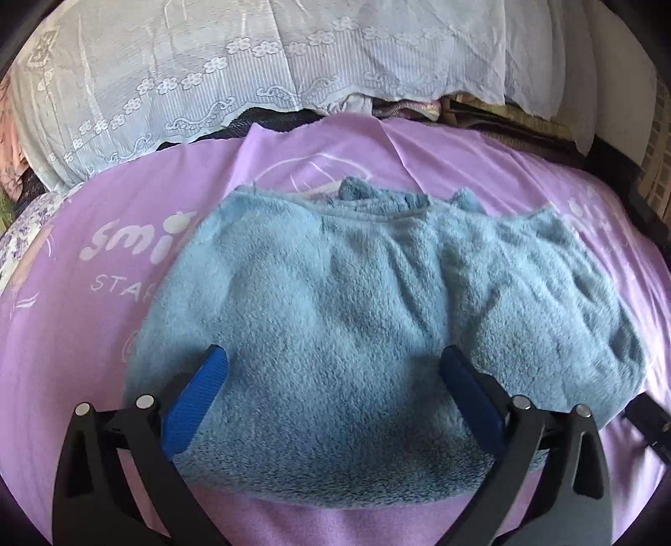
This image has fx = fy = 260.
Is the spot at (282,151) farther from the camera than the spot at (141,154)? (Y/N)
N
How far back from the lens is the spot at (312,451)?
About 8.7 cm
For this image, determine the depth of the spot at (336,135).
About 37.9 cm
